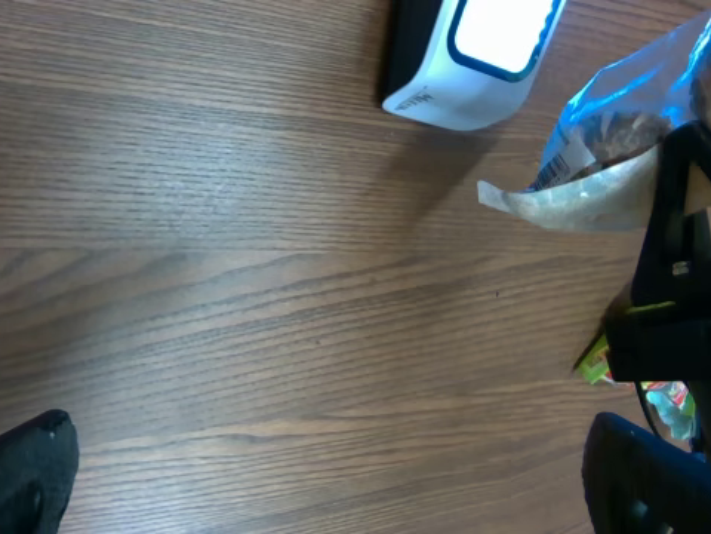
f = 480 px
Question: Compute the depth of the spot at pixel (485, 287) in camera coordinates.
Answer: 16.5 inches

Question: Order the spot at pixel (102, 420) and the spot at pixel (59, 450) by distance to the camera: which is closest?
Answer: the spot at pixel (59, 450)

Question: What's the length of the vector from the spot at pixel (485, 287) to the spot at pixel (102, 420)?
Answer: 12.1 inches

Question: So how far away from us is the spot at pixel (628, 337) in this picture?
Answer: 8.3 inches

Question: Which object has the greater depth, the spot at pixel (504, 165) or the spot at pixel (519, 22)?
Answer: the spot at pixel (504, 165)

